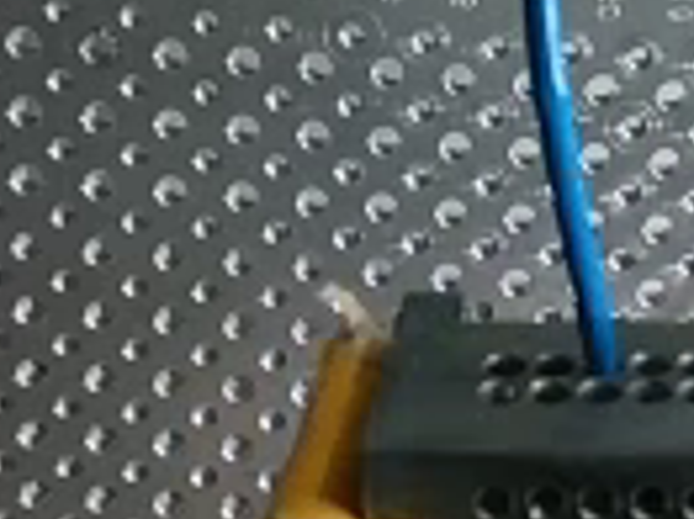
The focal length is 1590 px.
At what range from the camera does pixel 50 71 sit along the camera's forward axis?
18.22 inches

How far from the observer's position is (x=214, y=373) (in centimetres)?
48.8

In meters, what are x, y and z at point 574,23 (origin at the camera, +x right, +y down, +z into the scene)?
(0.062, -0.065, 0.434)

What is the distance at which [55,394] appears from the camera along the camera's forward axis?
499mm

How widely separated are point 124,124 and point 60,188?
0.027 m

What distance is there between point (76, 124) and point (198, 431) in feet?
0.325

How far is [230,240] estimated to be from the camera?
47.3 centimetres

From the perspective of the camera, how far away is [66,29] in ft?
1.502

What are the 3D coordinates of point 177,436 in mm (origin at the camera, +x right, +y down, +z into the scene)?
(-50, 53, 501)

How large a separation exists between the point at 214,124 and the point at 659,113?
0.411 feet

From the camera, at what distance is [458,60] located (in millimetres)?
444

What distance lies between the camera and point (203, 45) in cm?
45.3

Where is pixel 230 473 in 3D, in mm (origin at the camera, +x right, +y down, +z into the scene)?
(-34, 64, 500)

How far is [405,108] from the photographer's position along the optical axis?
17.75 inches

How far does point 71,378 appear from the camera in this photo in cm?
49.6
